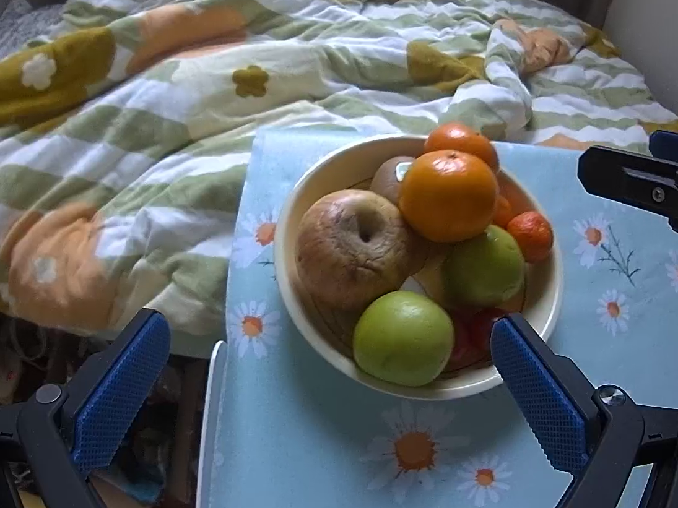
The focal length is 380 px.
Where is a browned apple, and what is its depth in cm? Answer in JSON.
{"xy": [357, 248], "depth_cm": 20.1}
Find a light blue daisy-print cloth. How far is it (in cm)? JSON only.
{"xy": [353, 505], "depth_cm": 17.0}
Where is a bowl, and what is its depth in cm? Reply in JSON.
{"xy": [350, 167], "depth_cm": 29.2}
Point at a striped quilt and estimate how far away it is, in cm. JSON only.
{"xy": [72, 190], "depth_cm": 51.3}
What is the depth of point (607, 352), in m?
0.223
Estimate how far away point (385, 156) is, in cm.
29.9
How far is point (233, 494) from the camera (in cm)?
17.0
